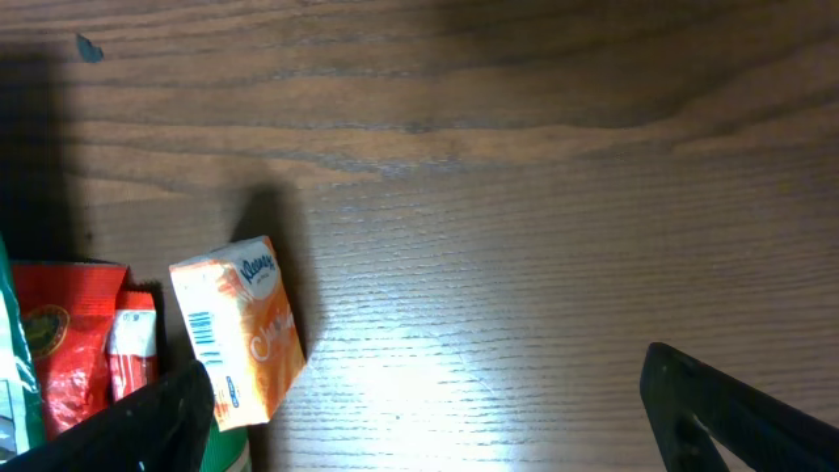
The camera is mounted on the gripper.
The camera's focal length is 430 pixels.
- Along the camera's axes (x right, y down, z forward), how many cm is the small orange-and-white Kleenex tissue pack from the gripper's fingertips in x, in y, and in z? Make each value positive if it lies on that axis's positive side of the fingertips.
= -7.5, -1.5, 7.5
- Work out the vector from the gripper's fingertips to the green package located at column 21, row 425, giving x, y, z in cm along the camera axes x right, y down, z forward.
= -18.7, 5.6, 10.6
